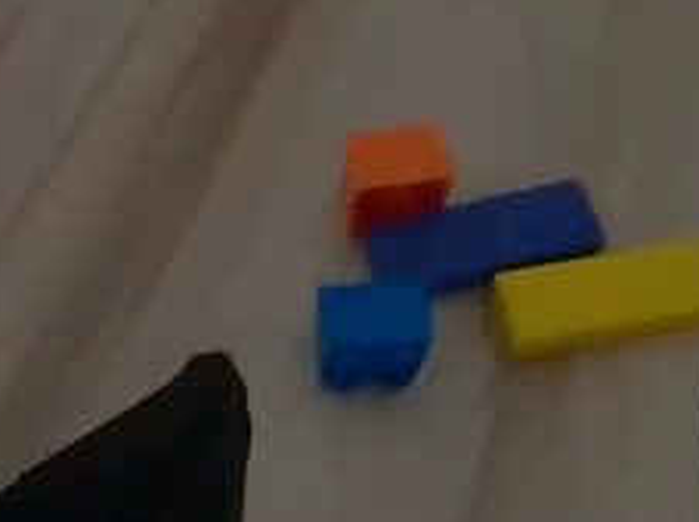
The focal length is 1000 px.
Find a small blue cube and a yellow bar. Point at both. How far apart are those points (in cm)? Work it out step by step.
Small blue cube: pixel (372, 325), depth ≈ 28.6 cm
Yellow bar: pixel (610, 298), depth ≈ 31.8 cm
Gap across the image ≈ 7.5 cm
Depth gap = 31.8 - 28.6 = 3.2 cm
Total distance = √(gap across the image² + depth gap²) = √(7.5² + 3.2²) = 8.2 cm
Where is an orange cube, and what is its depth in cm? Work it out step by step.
Pixel: (397, 171)
Edges: (343, 186), (451, 176)
Apparent size = √((451 - 343)² + (186 - 176)²) = 108 px
Actual size ≈ 3.4 cm
Distance = focal length · actual size / apparent size = 1000 · 3.4 / 108 = 31.5 cm
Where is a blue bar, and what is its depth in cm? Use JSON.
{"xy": [480, 233], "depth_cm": 32.4}
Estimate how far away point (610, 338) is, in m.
0.319
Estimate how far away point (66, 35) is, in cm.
35.6
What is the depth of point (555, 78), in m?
0.375
